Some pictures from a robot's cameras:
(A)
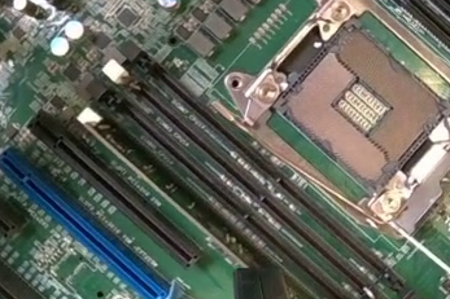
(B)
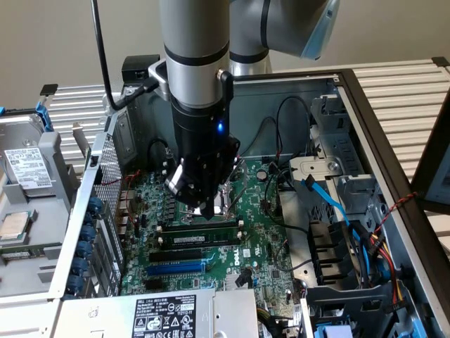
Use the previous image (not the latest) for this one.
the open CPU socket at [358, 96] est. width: 0.058 m
